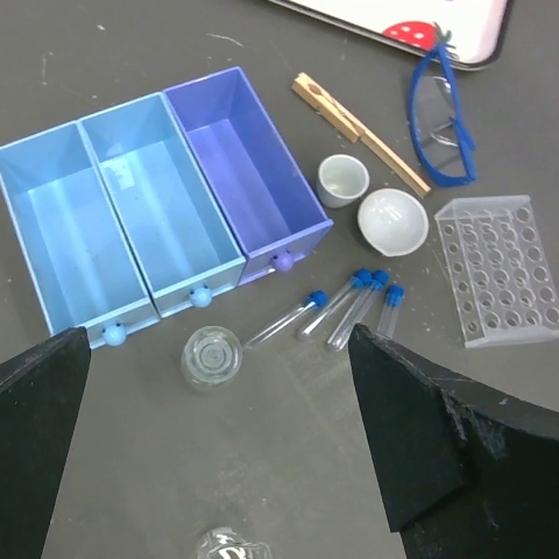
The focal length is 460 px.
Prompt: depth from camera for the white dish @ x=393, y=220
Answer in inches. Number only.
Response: 16.8

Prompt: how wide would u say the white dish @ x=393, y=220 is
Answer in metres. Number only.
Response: 0.065

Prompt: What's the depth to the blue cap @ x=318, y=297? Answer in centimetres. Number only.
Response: 40.8

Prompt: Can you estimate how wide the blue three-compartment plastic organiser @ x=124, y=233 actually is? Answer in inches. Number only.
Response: 6.0

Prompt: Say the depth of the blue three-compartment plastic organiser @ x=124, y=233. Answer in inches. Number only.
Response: 14.4

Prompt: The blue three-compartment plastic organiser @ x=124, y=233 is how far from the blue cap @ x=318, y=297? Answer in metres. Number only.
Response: 0.179

